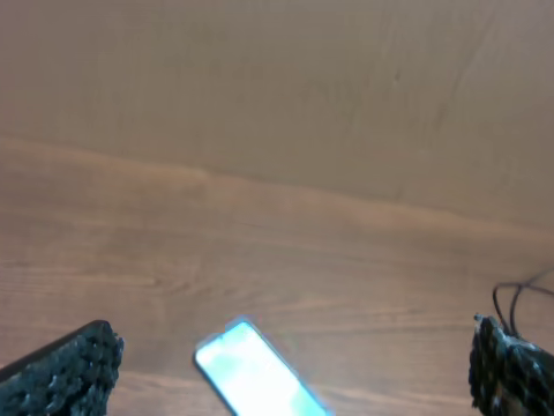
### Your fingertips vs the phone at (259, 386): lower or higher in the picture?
higher

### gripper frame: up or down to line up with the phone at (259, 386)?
down

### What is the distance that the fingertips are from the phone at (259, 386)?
about 34.6 cm

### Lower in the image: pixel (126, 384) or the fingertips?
pixel (126, 384)

